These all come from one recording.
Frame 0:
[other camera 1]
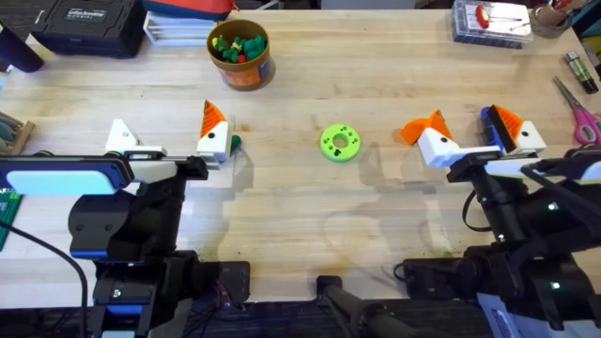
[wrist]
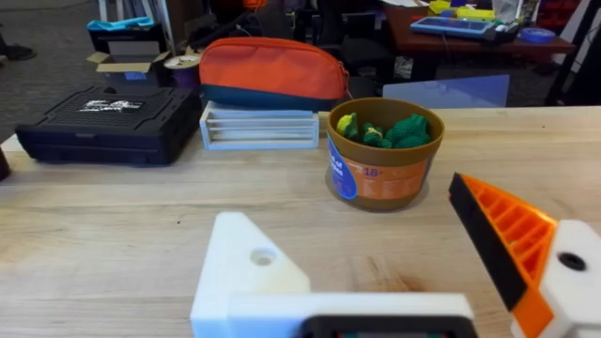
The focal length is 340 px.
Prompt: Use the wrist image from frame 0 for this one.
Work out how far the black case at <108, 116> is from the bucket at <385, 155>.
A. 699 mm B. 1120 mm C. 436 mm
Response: C

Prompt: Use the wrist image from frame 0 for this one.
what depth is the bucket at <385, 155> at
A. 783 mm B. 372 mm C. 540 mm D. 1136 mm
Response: B

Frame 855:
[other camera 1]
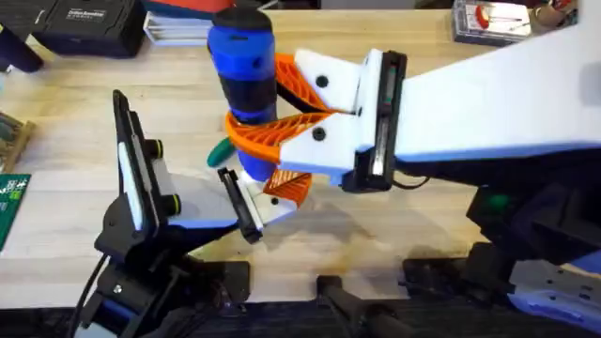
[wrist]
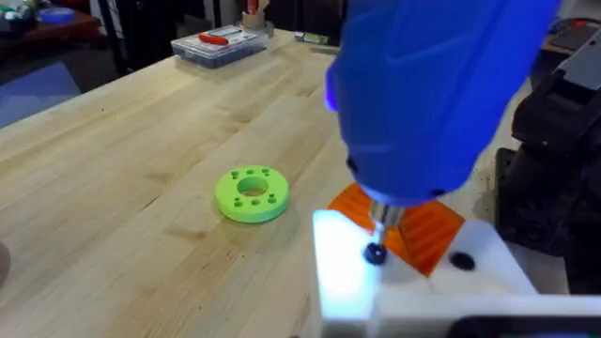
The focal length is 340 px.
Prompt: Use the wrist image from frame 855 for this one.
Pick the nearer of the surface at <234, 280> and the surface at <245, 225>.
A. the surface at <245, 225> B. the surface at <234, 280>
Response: B

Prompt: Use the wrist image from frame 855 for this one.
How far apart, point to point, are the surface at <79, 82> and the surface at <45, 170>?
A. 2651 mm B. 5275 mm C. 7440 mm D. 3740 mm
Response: A

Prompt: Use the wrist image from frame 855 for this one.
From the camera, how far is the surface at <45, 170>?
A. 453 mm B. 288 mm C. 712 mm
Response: A

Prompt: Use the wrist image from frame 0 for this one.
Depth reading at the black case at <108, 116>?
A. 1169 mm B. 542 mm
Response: B

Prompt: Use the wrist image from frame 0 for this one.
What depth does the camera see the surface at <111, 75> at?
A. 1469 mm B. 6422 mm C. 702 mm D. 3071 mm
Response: D

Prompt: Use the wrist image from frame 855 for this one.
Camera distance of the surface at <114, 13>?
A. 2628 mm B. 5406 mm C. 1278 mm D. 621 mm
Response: A

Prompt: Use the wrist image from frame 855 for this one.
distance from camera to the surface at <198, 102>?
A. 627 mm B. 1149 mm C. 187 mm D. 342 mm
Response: A

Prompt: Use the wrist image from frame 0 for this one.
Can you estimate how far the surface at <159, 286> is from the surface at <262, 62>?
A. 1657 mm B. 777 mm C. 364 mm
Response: C

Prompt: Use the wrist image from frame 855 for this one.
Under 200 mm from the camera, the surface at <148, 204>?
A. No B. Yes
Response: A

